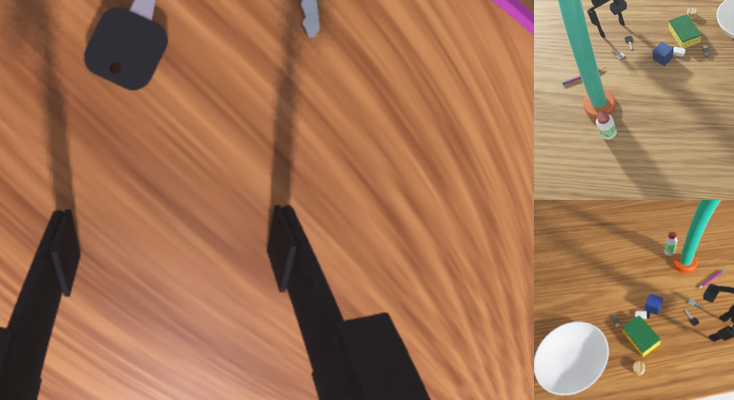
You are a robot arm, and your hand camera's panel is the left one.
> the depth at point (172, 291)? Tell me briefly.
The depth is 0.143 m.
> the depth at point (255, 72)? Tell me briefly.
The depth is 0.121 m.
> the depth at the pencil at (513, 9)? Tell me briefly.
The depth is 0.134 m.
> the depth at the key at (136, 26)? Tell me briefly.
The depth is 0.102 m.
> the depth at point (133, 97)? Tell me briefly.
The depth is 0.113 m.
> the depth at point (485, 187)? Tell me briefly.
The depth is 0.171 m.
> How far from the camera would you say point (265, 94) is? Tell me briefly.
Depth: 0.125 m.
